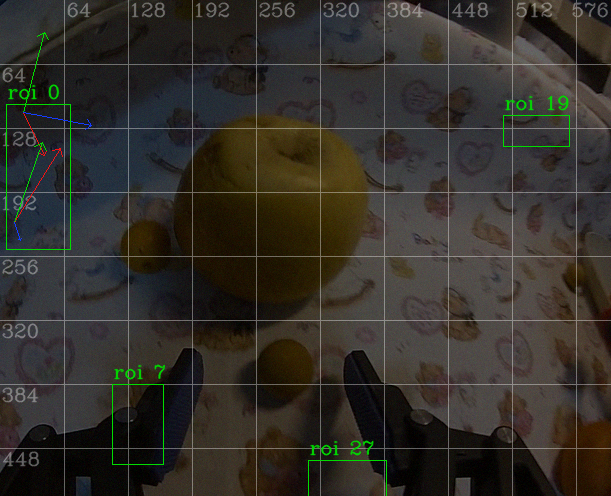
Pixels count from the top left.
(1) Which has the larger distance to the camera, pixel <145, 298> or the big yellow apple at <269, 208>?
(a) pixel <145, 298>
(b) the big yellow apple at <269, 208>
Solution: a
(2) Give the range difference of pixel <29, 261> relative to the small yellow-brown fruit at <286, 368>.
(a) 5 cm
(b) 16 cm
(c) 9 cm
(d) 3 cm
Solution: d
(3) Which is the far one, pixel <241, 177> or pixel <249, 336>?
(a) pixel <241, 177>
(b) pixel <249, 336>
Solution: b
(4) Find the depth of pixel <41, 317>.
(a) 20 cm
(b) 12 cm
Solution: b
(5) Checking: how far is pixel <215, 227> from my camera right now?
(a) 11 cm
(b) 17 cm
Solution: a
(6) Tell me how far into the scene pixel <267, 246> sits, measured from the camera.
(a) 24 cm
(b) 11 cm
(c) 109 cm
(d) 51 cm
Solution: b
